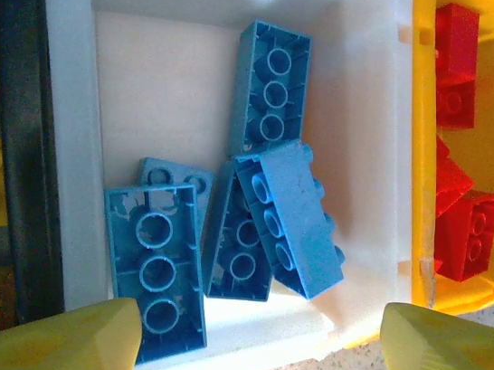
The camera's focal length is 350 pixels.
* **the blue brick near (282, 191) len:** 6 cm.
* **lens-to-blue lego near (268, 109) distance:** 17 cm.
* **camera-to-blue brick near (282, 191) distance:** 14 cm.
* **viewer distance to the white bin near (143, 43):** 15 cm.
